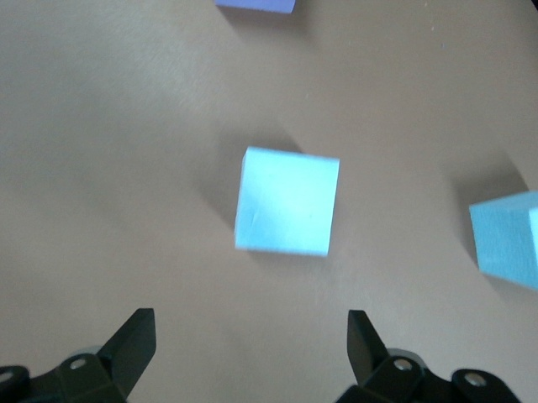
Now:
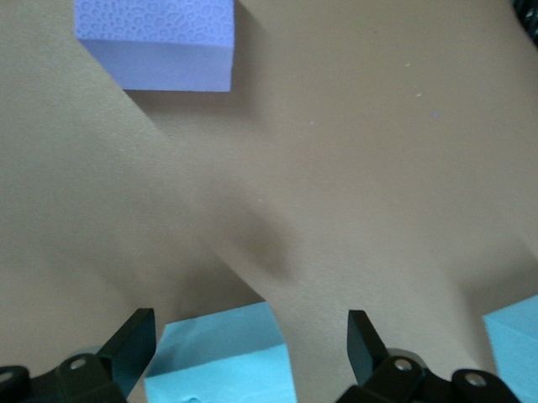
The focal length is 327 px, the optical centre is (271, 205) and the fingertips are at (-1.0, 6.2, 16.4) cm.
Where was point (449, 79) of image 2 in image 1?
[458, 18]
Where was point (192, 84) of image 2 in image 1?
[266, 4]
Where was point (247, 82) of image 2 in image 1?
[305, 6]
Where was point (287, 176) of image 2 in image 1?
[327, 82]
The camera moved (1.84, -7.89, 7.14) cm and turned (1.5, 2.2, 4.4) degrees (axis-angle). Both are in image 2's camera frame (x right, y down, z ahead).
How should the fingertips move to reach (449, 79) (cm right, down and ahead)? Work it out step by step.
Match in image 1: (458, 18)
Lens distortion: small
Without the rotation = (458, 18) rotated by (-1.5, -2.2, -4.4) degrees = (425, 20)
Disparity in y = 20 - 79 = -59 px
Pixels from centre = 20 - 205 = -185 px
Depth = (focal length · move down - pixels from centre · move ahead) / disparity = (327 · (-7.89) - (-185) · 7.14) / (-59) = (-2580.03 - (-1320.9)) / (-59) = -1259.13 / (-59) = 21.3 cm
Right of the camera ≈ 11.7 cm
Down from the camera ≈ -8.4 cm
Offset = (right, down, depth) - fingertips = (11.7, -8.4, 21.3) - (-1.0, 6.2, 16.4) = (12.7, -14.6, 4.9) cm
Would closing now pinch that exact spot? no
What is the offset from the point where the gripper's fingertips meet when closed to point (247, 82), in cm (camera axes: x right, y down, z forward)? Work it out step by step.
Match in image 1: (305, 6)
Lens distortion: small
Without the rotation = (305, 6) rotated by (-1.5, -2.2, -4.4) degrees = (277, 16)
Disparity in y = 16 - 82 = -66 px
Pixels from centre = 16 - 205 = -189 px
Depth = (focal length · move down - pixels from centre · move ahead) / disparity = (327 · (-7.89) - (-189) · 7.14) / (-66) = (-2580.03 - (-1349.46)) / (-66) = -1230.57 / (-66) = 18.6 cm
Right of the camera = (x - centre x) · depth / focal length = (247 - 271) · 18.6 / 327 = -1.4 cm
Down from the camera = (y - centre y) · depth / focal length = (82 - 205) · 18.6 / 327 = -7.0 cm
Offset = (right, down, depth) - fingertips = (-1.4, -7.0, 18.6) - (-1.0, 6.2, 16.4) = (-0.4, -13.2, 2.2) cm
Would closing now pinch that exact spot? no
